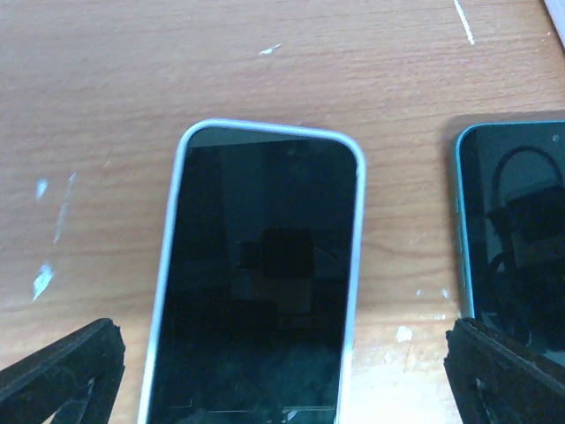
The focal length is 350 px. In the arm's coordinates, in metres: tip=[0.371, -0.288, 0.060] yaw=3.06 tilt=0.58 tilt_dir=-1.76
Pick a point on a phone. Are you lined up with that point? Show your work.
Phone: at (252, 335)
Where the gripper would land: (277, 317)
Gap right in the image ≈ -0.009 m
Gap up in the image ≈ -0.007 m
Image right, in the arm's axes = (cos(yaw), sin(yaw)) = (cos(3.06), sin(3.06)) = (-0.997, 0.082)
Image up, in the arm's axes = (-sin(yaw), cos(yaw)) = (-0.082, -0.997)
Move = gap right × image right + gap up × image up = -0.009 × (-0.997, 0.082) + (-0.007) × (-0.082, -0.997) = (0.010, 0.006) m
New position = tip + move = (0.371, -0.288) + (0.010, 0.006) = (0.381, -0.282) m
Distance to move = √(0.010² + 0.006²) = 0.012 m
Lined up (within 0.02 m)? 0.012 < 0.02, so yes
